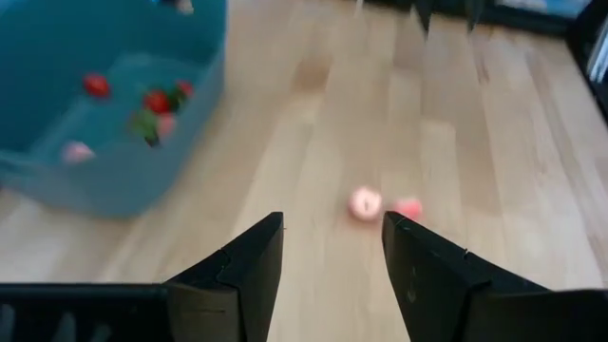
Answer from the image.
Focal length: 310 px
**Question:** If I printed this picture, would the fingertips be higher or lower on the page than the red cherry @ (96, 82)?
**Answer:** Lower

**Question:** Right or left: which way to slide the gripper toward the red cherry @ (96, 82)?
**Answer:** Left

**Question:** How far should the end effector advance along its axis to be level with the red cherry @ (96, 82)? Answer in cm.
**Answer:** 29.3 cm

